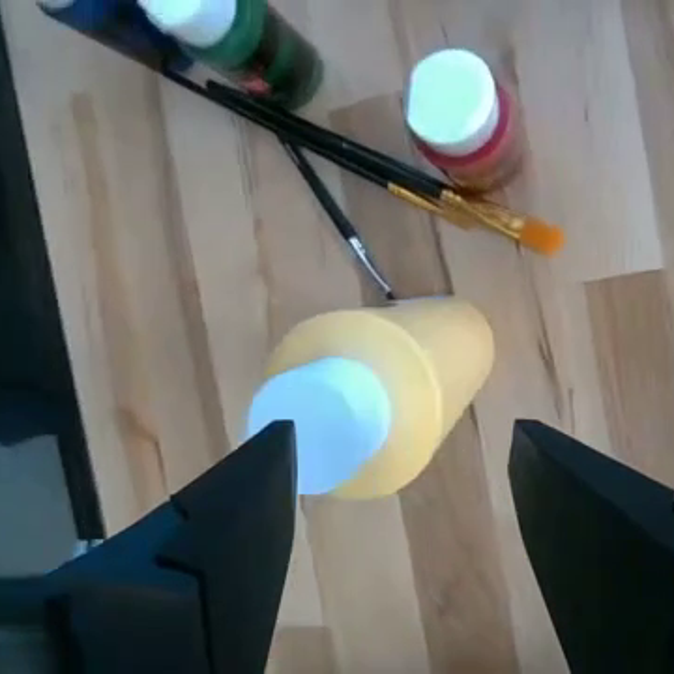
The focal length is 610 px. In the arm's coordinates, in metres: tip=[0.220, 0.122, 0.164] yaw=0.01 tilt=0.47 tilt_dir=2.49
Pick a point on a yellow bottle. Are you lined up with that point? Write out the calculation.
Yellow bottle: at (371, 397)
Going straight down, the gripper lands at: (526, 351)
Error right in the image ≈ -0.017 m
Error up in the image ≈ 0.003 m
Image right, in the arm's axes = (cos(yaw), sin(yaw)) = (cos(0.01), sin(0.01)) = (1.000, 0.010)
Image up, in the arm's axes = (-sin(yaw), cos(yaw)) = (-0.010, 1.000)
Move = error right × image right + error up × image up = -0.017 × (1.000, 0.010) + 0.003 × (-0.010, 1.000) = (-0.017, 0.003) m
New position = tip + move = (0.220, 0.122) + (-0.017, 0.003) = (0.203, 0.125) m
Length of the move = √((-0.017)² + 0.003²) = 0.017 m
Lined up (within 0.02 m)? 0.017 < 0.02, so yes
